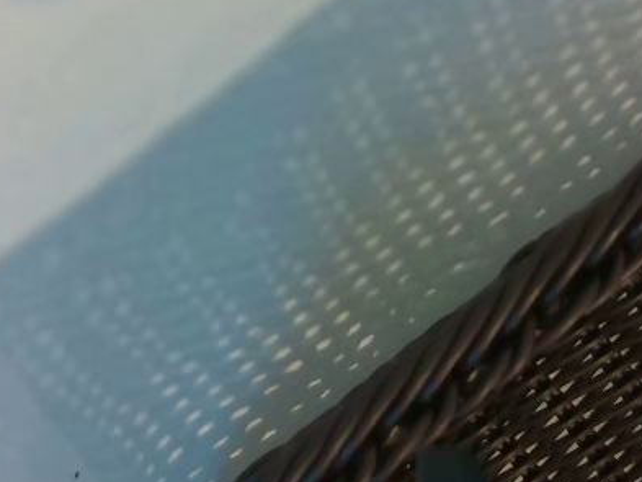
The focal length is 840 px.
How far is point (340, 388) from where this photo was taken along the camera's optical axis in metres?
0.25

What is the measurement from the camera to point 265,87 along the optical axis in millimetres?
230

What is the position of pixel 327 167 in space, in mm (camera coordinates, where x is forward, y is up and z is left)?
(237, 21, -2)

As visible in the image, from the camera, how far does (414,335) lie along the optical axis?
0.25 meters

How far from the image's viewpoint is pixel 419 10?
0.770 ft

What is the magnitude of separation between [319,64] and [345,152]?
0.085ft

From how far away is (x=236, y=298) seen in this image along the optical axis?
23.9cm

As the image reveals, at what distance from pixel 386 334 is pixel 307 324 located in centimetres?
2.4

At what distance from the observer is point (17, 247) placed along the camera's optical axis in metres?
0.23

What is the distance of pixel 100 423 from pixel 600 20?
184 mm

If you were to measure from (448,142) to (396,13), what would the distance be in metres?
0.04

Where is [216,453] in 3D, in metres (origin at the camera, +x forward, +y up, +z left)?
(0.245, -0.061, 0.030)

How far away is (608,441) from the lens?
25.1 cm

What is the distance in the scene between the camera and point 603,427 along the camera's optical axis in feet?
0.82

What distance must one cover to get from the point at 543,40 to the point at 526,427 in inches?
4.42

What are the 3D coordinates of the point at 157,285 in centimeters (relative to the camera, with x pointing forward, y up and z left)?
(23.4, -1.2, 4.5)

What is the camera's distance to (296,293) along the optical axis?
0.795 feet

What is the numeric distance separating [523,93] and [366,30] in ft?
0.17
